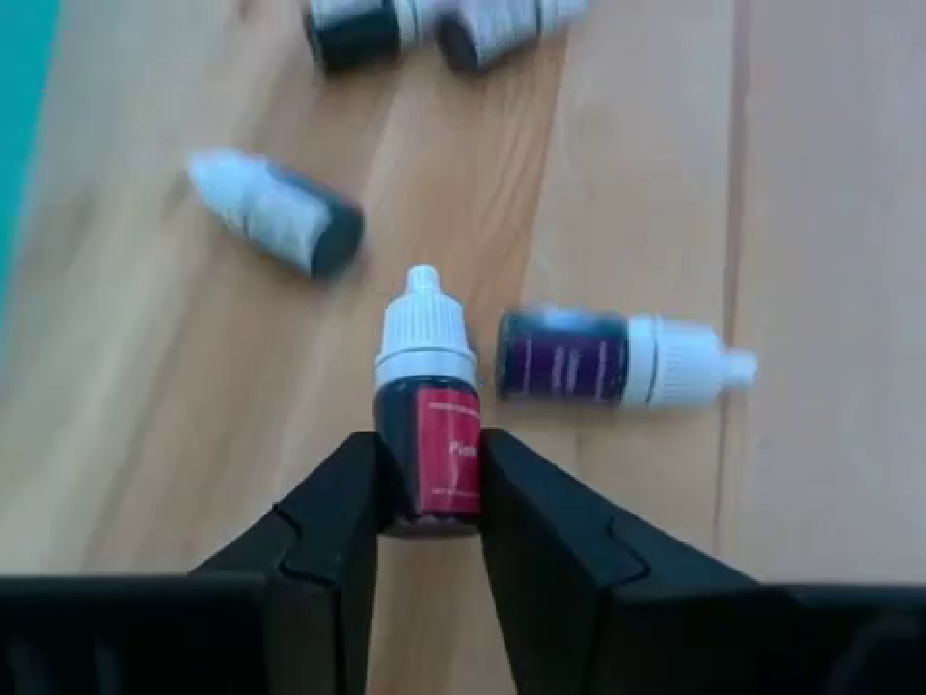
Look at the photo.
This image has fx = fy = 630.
Distance of the small bottle at pixel (425, 360) from the lens? No need to be exact. Tell me briefly.

The z-distance from the camera to the small bottle at pixel (425, 360) is 10 cm.

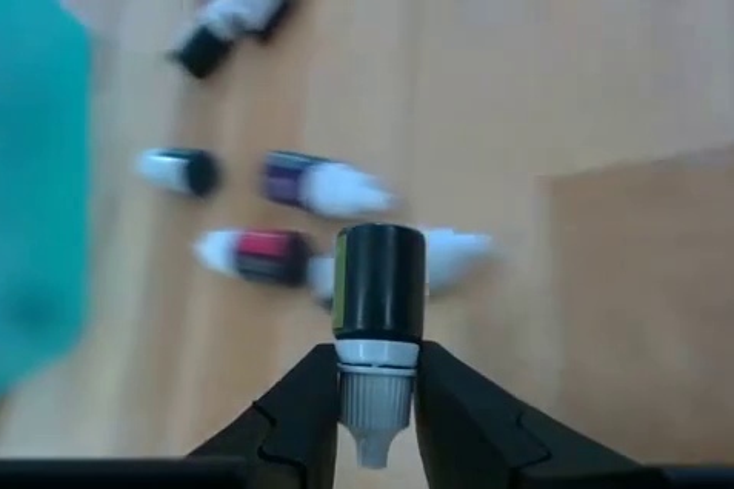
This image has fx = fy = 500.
Distance of the small dropper bottle at pixel (380, 259) from the lens? No need to be exact. Tell me briefly.

The z-distance from the camera to the small dropper bottle at pixel (380, 259) is 10 cm.

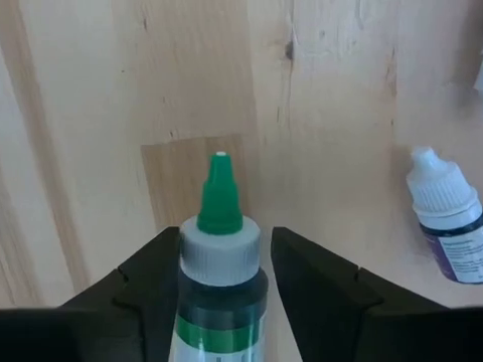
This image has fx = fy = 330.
Distance of the white ribbed cap at pixel (443, 194) from the lens? No need to be exact. Tell me briefly.

The z-distance from the camera to the white ribbed cap at pixel (443, 194) is 10 cm.

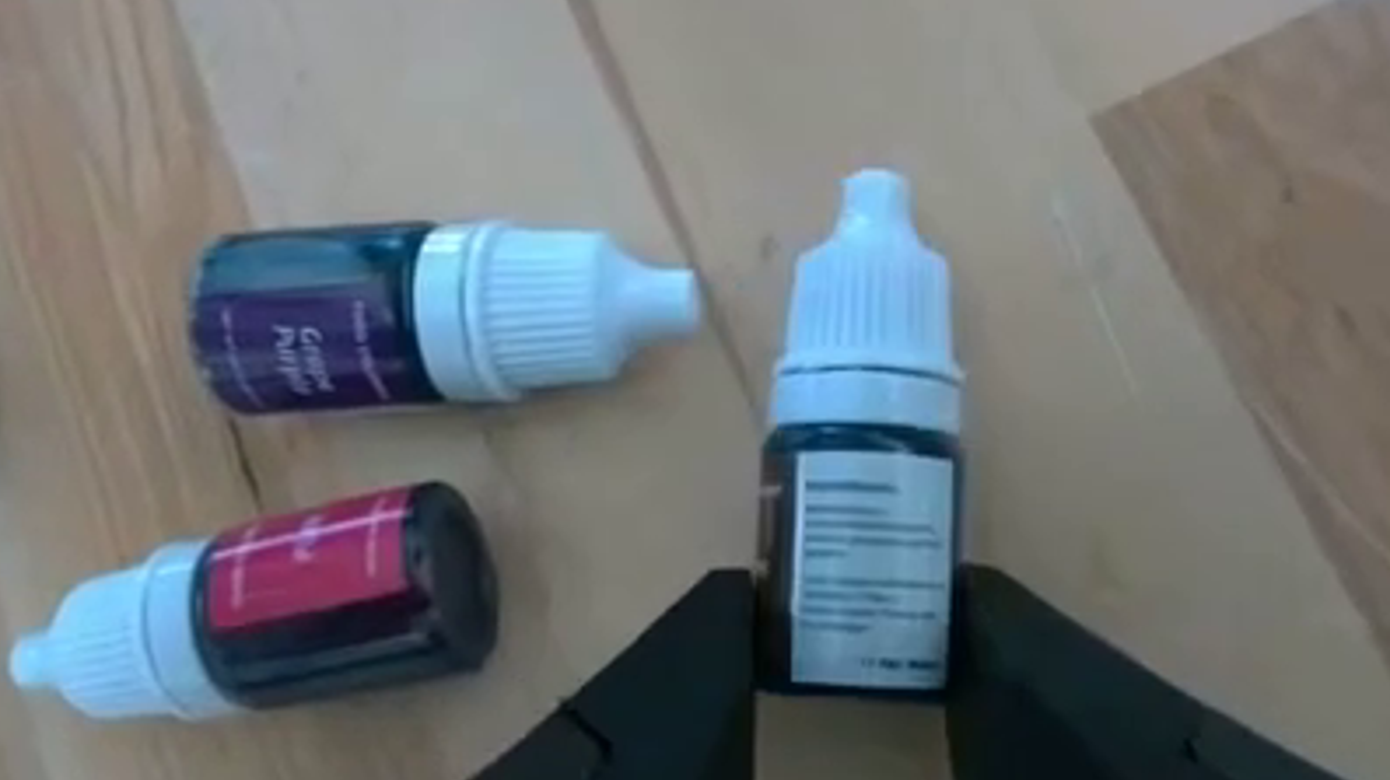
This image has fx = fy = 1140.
Distance of the white-tipped bottle at pixel (863, 449) from the lens? No need to be exact. Tell me briefly.

The z-distance from the camera to the white-tipped bottle at pixel (863, 449) is 10 cm.

